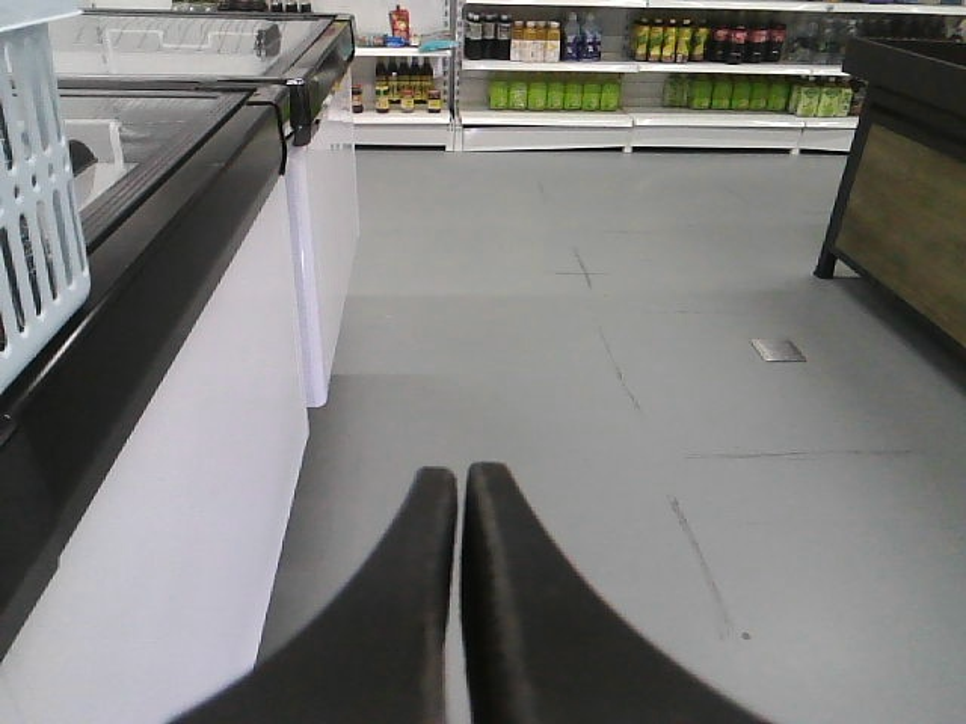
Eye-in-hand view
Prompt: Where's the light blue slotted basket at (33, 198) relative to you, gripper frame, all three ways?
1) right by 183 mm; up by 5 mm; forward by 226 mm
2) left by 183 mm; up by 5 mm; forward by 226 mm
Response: 2) left by 183 mm; up by 5 mm; forward by 226 mm

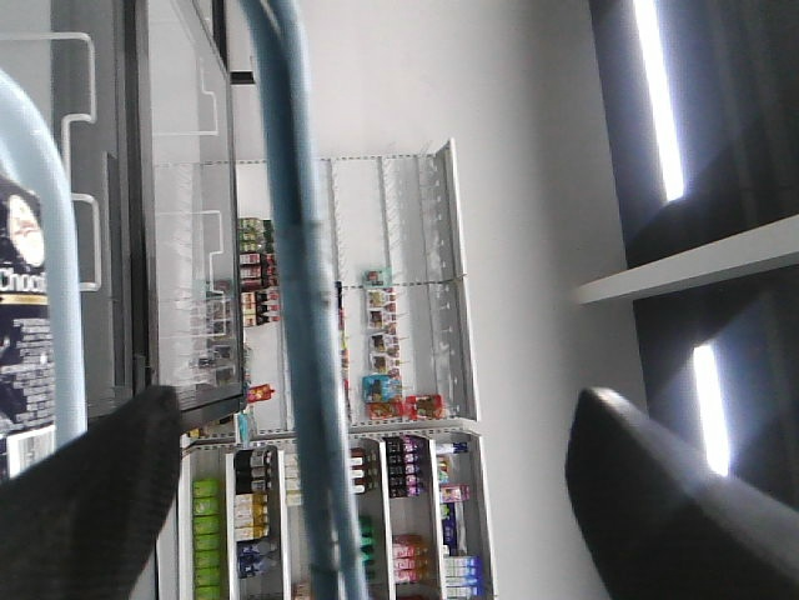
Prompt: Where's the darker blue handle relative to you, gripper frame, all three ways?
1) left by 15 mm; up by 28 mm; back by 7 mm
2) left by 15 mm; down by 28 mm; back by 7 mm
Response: 1) left by 15 mm; up by 28 mm; back by 7 mm

